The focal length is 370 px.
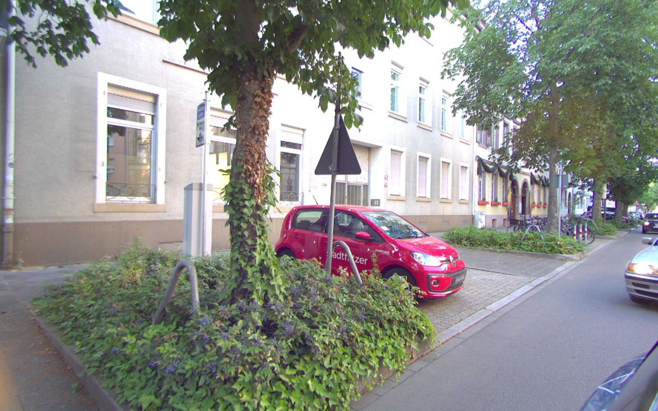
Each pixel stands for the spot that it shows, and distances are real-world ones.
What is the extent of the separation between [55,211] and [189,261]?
375cm

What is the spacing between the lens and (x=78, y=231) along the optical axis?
23.4 ft

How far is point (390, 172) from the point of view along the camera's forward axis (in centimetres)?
1563

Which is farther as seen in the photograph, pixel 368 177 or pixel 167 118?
pixel 368 177

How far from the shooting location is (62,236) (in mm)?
6944

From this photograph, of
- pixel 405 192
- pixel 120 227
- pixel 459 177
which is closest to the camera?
pixel 120 227

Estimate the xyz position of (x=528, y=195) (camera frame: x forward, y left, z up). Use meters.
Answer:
(33.00, -17.67, 0.84)

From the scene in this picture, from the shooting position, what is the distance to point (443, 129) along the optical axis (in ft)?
63.7

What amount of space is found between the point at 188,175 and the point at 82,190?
29481 millimetres

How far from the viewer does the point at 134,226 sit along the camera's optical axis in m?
7.93

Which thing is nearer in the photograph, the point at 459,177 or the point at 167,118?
the point at 167,118

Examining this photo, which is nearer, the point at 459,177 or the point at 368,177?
the point at 368,177

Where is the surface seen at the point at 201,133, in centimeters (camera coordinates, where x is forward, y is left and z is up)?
(1361, 481, 263)

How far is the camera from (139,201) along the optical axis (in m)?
8.18

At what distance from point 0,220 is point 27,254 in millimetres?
725

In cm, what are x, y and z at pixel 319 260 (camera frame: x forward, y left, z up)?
(649, 17, -94)

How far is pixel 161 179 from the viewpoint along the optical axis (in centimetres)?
843

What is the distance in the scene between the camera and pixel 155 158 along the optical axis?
334 inches

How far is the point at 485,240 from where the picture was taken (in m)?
13.2

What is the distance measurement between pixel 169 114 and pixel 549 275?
9524 millimetres

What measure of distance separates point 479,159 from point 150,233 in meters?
20.6

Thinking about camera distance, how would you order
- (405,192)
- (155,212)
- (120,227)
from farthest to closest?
1. (405,192)
2. (155,212)
3. (120,227)

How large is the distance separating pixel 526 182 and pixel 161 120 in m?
32.3
